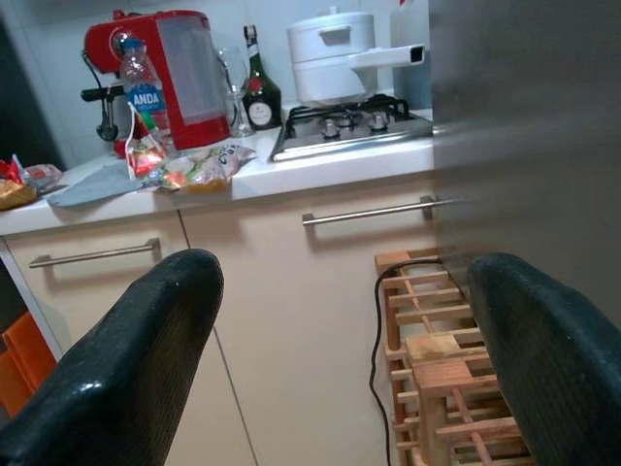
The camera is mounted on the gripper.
the bottle seen at column 139, row 77 major axis length ... 183 mm
viewer distance to the red appliance seen at column 176, row 36 ... 804 mm
the bottle seen at column 139, row 77_width ... 52 mm
the bottle seen at column 139, row 77 depth estimate ... 643 mm
